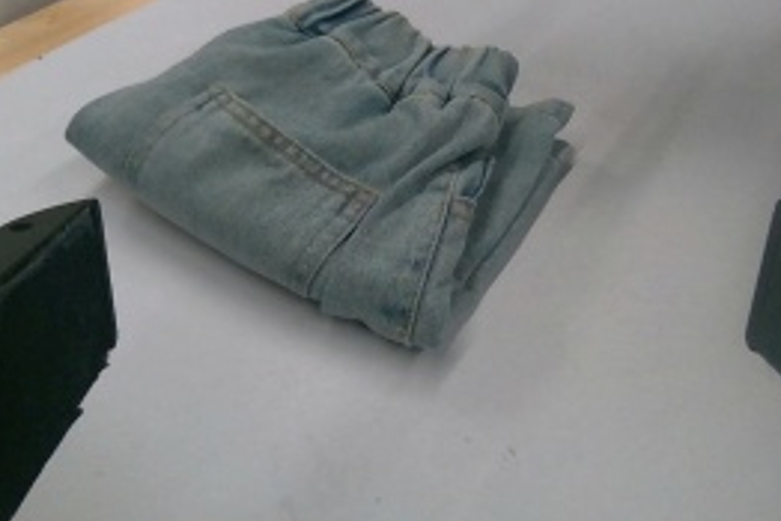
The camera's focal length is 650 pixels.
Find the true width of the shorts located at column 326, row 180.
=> About 17.4 cm.
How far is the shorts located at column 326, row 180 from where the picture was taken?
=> About 26.7 cm.
